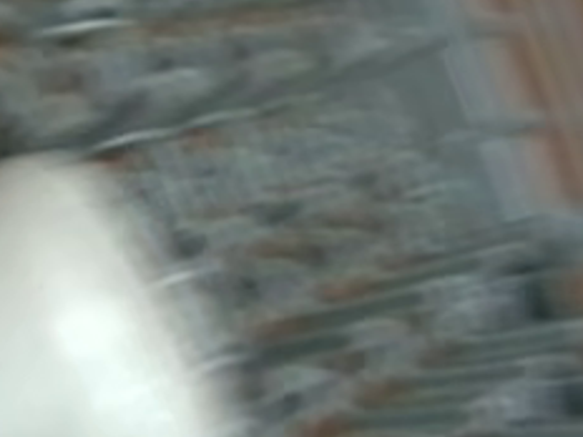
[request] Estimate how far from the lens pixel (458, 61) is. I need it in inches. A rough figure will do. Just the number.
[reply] 19
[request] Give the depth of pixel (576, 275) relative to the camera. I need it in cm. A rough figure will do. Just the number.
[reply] 48
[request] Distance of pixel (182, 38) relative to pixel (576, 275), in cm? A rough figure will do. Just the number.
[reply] 25
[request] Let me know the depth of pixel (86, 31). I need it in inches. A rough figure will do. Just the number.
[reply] 13
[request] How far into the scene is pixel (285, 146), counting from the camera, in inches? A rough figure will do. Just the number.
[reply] 16
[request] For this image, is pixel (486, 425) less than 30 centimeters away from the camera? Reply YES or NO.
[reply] NO
